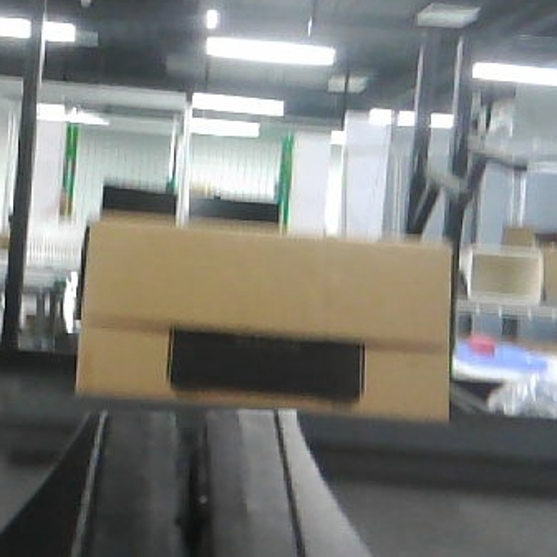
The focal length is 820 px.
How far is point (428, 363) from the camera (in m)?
1.003
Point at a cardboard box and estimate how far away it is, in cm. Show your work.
Position in the image: (261, 324)
Edges: (83, 304), (451, 333)
Size in the image = sqrt((451 - 83)^2 + (333 - 304)^2) = 369 px
Real size ≈ 45.1 cm
Depth = focal length * real size / size in the image = 820 * 45.1 / 369 = 100.2 cm
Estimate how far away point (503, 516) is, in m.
0.887
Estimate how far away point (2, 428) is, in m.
0.962
